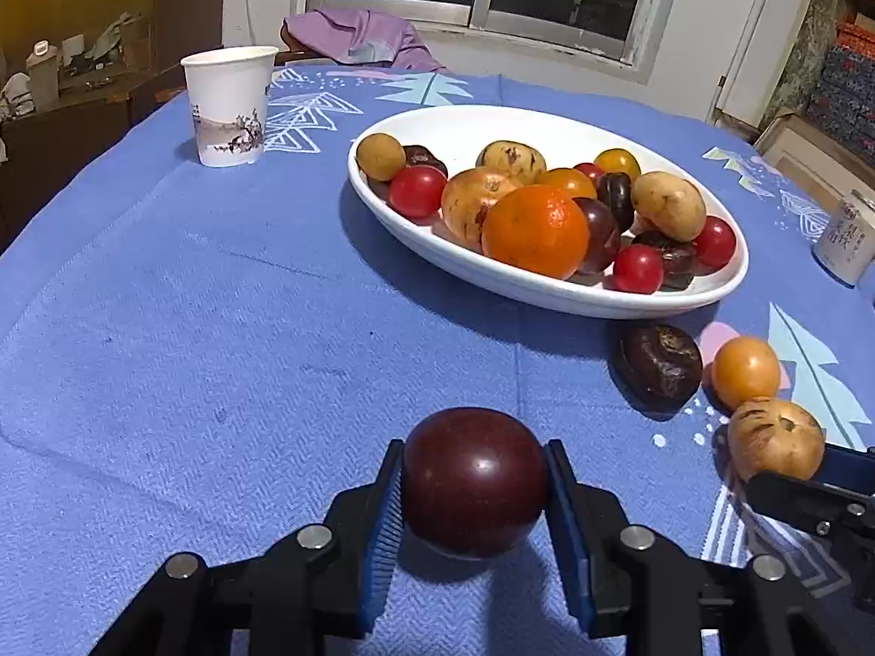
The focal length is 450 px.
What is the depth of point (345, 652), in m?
0.100
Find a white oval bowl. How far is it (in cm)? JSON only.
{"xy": [454, 134], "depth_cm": 32.0}
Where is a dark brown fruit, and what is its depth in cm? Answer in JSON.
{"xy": [474, 479], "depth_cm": 9.9}
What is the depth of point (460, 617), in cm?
11.4
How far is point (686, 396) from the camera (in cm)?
17.5
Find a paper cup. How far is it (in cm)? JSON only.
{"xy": [228, 82], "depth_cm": 22.9}
